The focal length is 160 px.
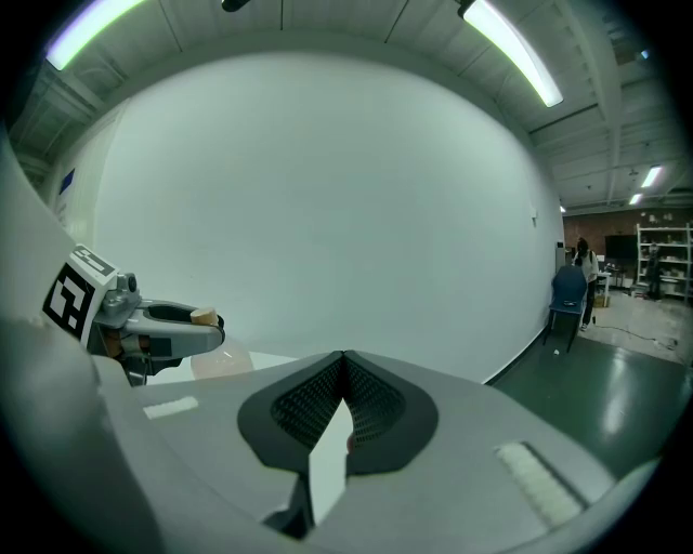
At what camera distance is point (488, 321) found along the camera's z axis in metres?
0.756

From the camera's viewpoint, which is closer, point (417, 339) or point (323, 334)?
point (323, 334)

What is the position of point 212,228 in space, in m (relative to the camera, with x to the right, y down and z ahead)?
(-0.436, -0.152, 0.438)

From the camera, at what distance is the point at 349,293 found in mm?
551

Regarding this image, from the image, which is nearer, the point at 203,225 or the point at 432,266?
the point at 203,225

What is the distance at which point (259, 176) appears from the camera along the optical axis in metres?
0.461

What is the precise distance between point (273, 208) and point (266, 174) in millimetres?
126

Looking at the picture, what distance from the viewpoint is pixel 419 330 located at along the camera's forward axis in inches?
24.87

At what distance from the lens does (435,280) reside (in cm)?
63.7

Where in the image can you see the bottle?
[201, 317]

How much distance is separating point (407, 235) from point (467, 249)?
1.154ft

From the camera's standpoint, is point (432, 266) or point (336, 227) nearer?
point (336, 227)

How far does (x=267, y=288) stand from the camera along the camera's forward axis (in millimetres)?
488

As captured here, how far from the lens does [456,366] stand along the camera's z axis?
709mm

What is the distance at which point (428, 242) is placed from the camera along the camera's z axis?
61.8cm

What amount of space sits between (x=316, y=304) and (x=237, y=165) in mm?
556

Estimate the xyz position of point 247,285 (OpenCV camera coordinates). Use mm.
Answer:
(-313, 31, 472)

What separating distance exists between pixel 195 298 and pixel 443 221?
3.272 feet
